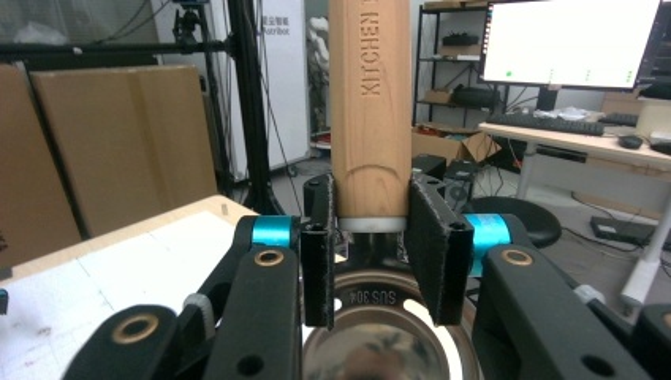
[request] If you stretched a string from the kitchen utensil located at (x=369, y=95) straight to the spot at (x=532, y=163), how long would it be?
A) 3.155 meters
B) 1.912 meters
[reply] B
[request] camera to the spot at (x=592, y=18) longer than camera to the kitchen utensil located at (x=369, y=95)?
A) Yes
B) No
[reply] A
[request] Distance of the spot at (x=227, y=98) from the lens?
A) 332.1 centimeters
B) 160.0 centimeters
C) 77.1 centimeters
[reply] B
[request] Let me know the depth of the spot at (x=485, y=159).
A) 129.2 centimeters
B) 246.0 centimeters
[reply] B
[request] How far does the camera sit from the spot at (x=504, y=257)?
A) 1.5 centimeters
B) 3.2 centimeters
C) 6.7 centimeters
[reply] C
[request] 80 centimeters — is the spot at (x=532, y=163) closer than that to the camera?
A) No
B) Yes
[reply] A
